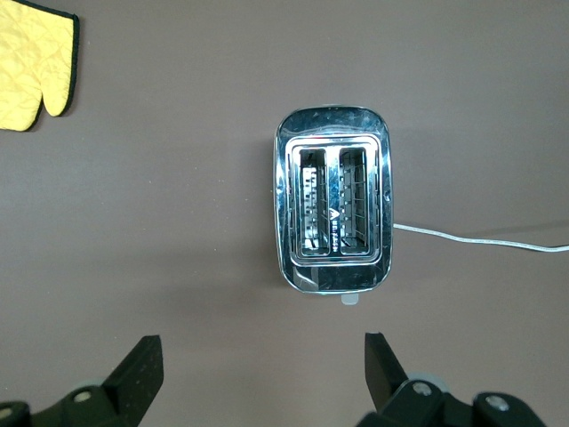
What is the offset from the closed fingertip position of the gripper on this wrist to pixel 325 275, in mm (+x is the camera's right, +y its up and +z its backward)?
(63, -20, -293)

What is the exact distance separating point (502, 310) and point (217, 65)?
27.13 inches

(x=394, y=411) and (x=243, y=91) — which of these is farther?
(x=243, y=91)

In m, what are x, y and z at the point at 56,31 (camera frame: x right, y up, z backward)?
(-0.411, 0.327, -0.609)

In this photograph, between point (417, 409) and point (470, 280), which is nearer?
point (417, 409)

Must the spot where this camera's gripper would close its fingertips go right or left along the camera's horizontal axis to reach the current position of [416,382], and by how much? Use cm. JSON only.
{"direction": "right", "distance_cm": 5.2}

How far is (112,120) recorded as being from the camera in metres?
0.629

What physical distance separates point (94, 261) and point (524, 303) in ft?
2.647

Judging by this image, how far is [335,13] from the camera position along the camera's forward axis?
60.6 cm

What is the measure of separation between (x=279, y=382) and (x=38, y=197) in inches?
22.51

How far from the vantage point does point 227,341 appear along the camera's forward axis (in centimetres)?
65.2

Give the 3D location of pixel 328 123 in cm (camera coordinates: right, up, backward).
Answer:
(5.4, 11.8, -44.1)

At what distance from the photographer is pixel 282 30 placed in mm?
611

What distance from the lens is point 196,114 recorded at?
625mm

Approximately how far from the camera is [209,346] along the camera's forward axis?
25.73 inches

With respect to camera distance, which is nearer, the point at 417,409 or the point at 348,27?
the point at 417,409

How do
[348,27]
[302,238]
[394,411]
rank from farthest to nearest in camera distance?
[348,27]
[302,238]
[394,411]

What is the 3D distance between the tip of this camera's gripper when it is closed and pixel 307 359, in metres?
0.534

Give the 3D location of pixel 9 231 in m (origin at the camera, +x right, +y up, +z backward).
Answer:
(-0.524, -0.032, -0.643)

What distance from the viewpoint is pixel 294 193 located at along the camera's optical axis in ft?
1.481

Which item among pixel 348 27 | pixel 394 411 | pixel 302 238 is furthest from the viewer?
pixel 348 27

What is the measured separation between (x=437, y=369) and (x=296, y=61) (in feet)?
2.054

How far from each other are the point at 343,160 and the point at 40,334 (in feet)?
2.163

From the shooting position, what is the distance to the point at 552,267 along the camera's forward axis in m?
0.623

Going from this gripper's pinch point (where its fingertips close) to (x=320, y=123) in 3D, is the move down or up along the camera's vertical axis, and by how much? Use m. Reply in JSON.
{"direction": "up", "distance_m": 0.177}

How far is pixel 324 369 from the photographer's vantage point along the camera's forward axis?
2.132 feet

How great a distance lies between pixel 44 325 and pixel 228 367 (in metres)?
0.365
